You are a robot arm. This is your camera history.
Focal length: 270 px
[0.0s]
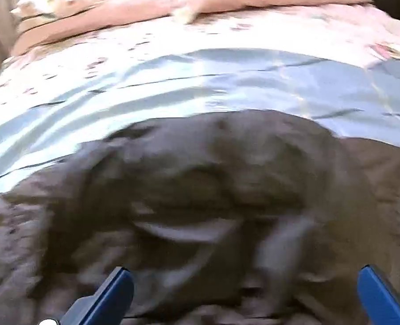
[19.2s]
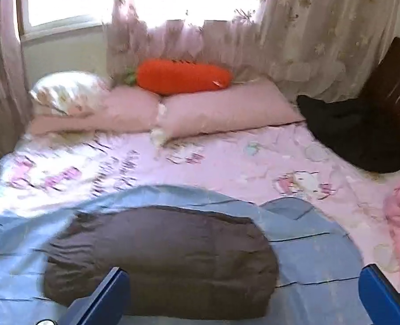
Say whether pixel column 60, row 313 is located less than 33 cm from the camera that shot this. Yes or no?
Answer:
No.
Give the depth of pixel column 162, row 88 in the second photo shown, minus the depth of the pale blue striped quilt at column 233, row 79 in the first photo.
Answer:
86.7 cm.
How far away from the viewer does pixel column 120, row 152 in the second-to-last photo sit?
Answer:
22.3 cm.
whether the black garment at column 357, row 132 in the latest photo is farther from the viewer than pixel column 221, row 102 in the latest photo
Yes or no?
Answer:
No.
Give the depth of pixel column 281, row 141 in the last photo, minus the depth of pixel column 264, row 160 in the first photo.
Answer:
94.0 cm.
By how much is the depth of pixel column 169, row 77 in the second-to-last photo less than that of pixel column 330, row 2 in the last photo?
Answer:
65.8 cm.
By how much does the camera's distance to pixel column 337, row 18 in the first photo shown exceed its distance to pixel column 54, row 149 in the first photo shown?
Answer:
28.3 cm.
